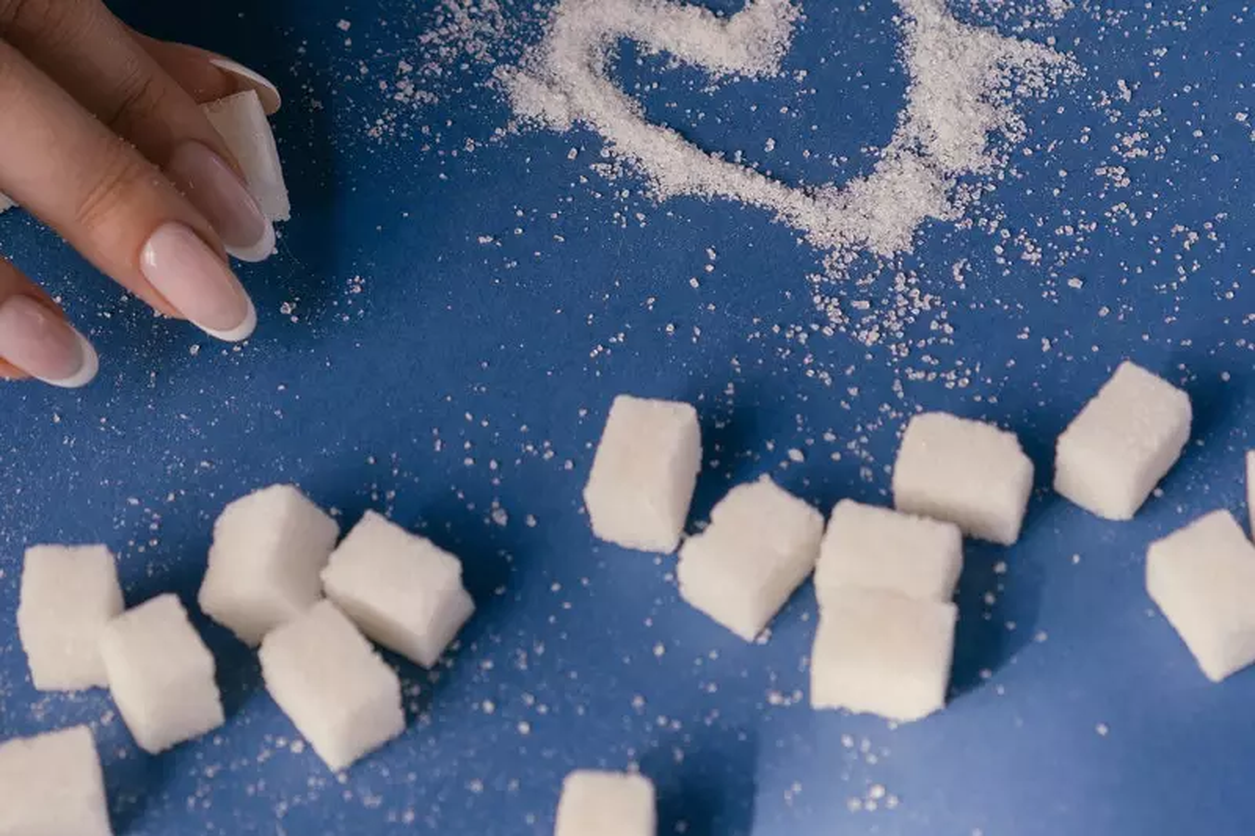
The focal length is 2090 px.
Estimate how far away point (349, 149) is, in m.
0.279
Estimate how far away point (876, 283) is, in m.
0.263
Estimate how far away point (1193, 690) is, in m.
0.233
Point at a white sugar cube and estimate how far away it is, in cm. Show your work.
Position in the image: (333, 686)
Opposite edges: (289, 621), (375, 748)
Apparent size = √((375 − 289)² + (748 − 621)²) = 153 px
Physical size ≈ 1.7 cm
Distance from the camera = focal length × physical size ÷ apparent size = 2090 × 1.7 ÷ 153 = 23.2 cm
